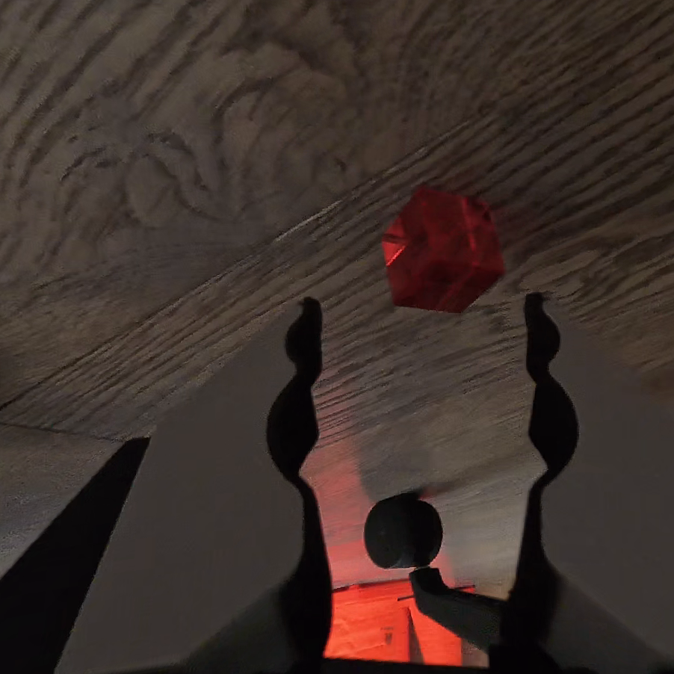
1. Let me know how far beyond the point at 110,124 the point at 438,595 sits along the viewing direction. Give it in mm.
roughly 324 mm
2. i need the depth for the point at 104,388
Give it in mm.
roughly 262 mm
3. Between the point at 304,383 and the point at 540,234, which is at greater depth?
the point at 540,234
4. Depth estimate for the point at 672,441, please. Give it in mm.
roughly 83 mm
5. How far away from the viewer does the point at 274,81 sit? Give it in mm.
roughly 133 mm
6. How far apart, point to point, are the point at 104,388 and the point at 304,383? Give it in mm.
roughly 173 mm
